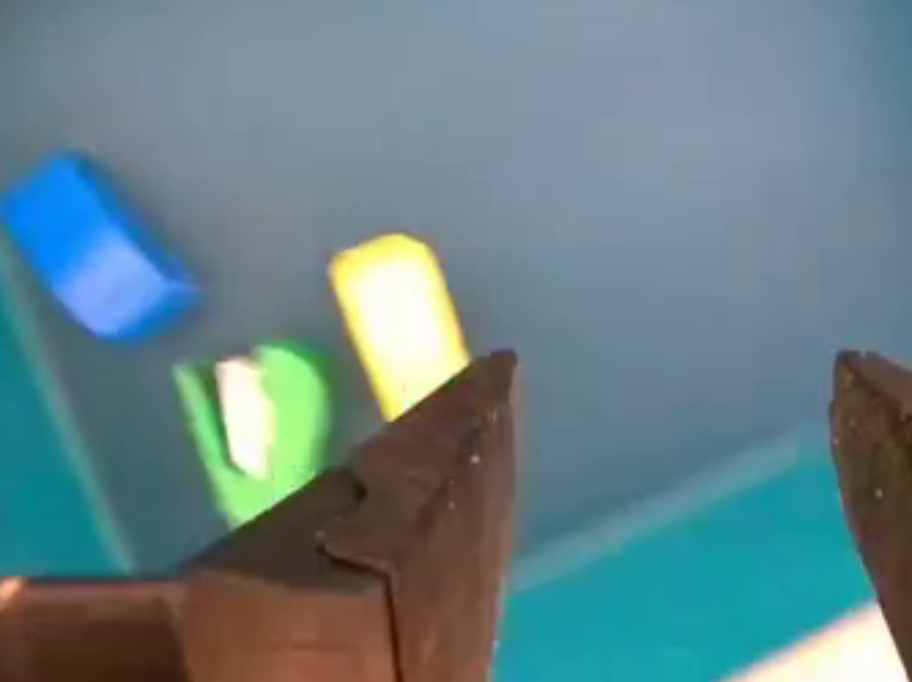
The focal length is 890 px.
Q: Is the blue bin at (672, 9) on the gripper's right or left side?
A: Right.
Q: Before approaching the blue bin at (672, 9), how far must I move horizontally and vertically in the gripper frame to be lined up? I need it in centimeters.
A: 1.1 centimeters right, then 3.0 centimeters up.
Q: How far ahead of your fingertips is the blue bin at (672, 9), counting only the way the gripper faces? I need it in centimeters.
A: ~12.4 centimeters.
